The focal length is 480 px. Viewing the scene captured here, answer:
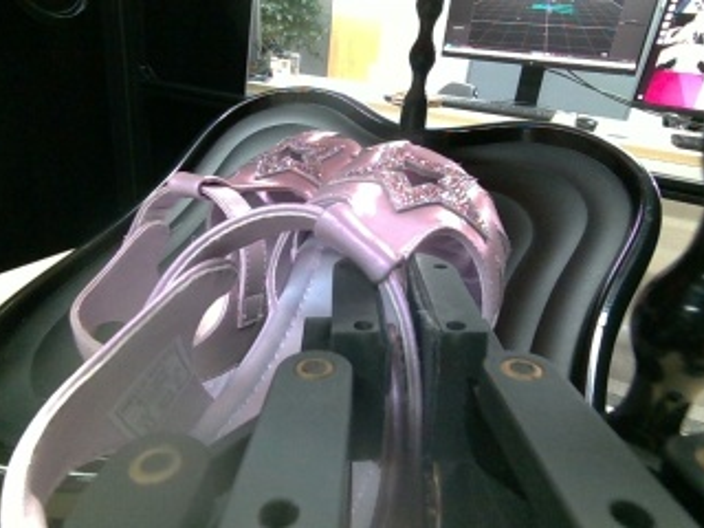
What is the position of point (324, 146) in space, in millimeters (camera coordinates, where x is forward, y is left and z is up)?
(238, 14, 58)

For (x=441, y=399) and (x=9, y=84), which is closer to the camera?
(x=441, y=399)

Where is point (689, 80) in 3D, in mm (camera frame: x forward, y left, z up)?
(1306, -926, 504)

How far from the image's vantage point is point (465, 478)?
8.0 cm

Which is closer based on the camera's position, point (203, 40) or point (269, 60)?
point (203, 40)

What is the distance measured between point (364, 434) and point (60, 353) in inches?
7.94

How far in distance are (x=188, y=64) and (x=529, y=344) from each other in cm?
136.5

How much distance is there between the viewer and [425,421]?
0.276ft

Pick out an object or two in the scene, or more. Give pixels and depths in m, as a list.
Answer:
- monitor (544, 27): 1.432 m

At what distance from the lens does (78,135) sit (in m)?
1.38

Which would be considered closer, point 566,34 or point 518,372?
point 518,372

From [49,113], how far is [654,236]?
4.869 ft

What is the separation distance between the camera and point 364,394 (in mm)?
82

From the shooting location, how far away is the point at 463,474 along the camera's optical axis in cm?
8.0

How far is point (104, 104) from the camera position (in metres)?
1.42

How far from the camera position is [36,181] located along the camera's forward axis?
1298 millimetres

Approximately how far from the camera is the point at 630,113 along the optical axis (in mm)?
1472

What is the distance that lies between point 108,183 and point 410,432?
1641 mm
